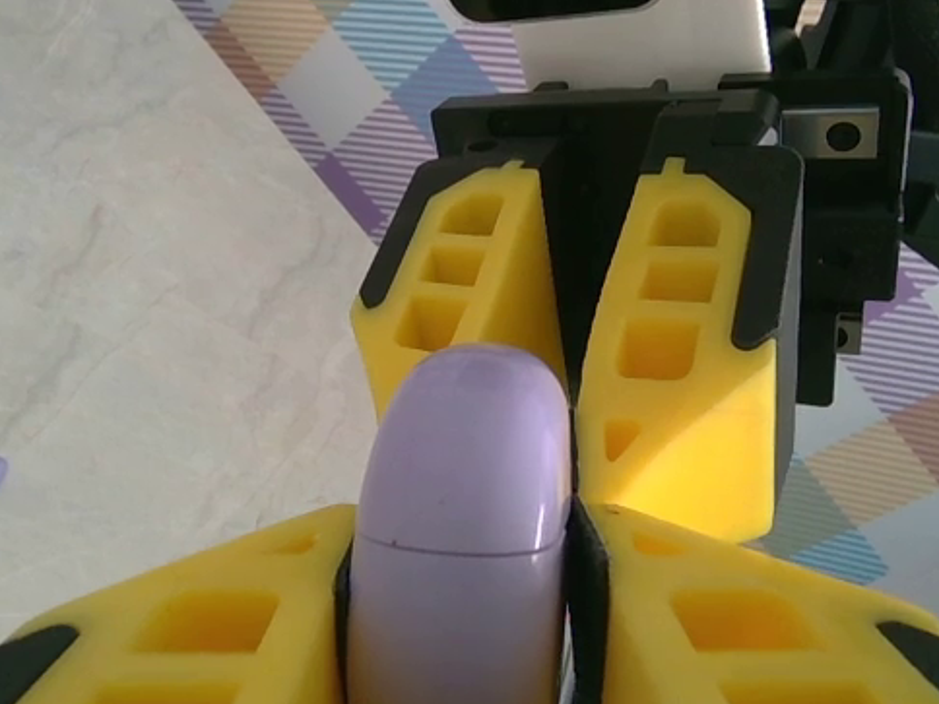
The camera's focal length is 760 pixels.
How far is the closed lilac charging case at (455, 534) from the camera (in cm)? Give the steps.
Real span ~ 1.9 cm
Endpoints: (355, 528), (562, 541)
Apparent span = sqrt((562 - 355)**2 + (541 - 528)**2) = 207 px
Depth = focal length * real span / apparent span = 760 * 1.9 / 207 = 7.0 cm
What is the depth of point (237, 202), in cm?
59.5
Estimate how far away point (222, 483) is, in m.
0.43
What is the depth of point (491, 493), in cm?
6.8
